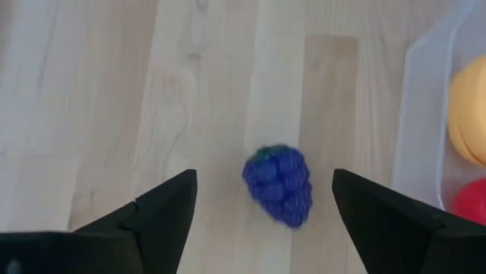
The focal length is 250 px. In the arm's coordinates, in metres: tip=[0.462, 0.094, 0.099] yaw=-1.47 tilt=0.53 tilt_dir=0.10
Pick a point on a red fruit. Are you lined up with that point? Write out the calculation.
Red fruit: at (469, 199)
Going straight down, the gripper lands at: (260, 183)
Gap right in the picture ≈ 0.154 m
Gap up in the picture ≈ -0.013 m
Picture right, in the arm's axes = (cos(yaw), sin(yaw)) = (cos(-1.47), sin(-1.47)) = (0.101, -0.995)
Picture up, in the arm's axes = (-sin(yaw), cos(yaw)) = (0.995, 0.101)
Move = gap right * picture right + gap up * picture up = 0.154 * (0.101, -0.995) + (-0.013) * (0.995, 0.101) = (0.003, -0.155) m
Goal = tip + move = (0.462, 0.094) + (0.003, -0.155) = (0.465, -0.061) m
Length of the move = sqrt(0.003^2 + (-0.155)^2) = 0.155 m
Lined up (within 0.02 m)? 0.155 >= 0.02, so no
